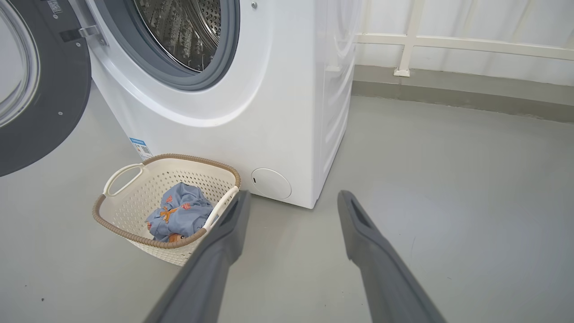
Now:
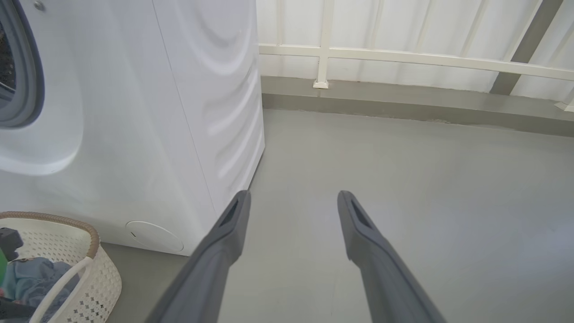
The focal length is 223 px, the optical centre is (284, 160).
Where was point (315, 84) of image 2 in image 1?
[395, 72]
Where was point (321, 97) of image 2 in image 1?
[402, 85]
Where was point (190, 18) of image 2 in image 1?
[336, 14]
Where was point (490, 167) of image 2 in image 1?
out of view
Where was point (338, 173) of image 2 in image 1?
[417, 156]
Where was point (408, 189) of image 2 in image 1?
[491, 177]
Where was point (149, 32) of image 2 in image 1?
[321, 25]
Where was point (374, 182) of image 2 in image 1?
[454, 167]
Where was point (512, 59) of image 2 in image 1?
out of view
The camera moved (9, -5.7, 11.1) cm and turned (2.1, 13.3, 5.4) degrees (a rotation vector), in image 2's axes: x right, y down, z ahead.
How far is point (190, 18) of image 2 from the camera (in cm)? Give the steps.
Same point in image 1: (336, 14)
Lens distortion: small
Without the rotation = (336, 14) rotated by (-2.1, -13.3, -5.4) degrees = (270, 26)
Shift in x = 270 - 190 = 80 px
Pixels from centre = 270 - 284 = -14 px
Depth = (focal length * move right - pixels from centre * move ahead) / shift = (223 * 9 - (-14) * 11.1) / 80 = (2007 - (-155.4)) / 80 = 2162.4 / 80 = 27.0 cm
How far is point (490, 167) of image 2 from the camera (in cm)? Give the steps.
Same point in image 1: out of view, so can't triangulate
Estimated depth ≈ 69.9 cm
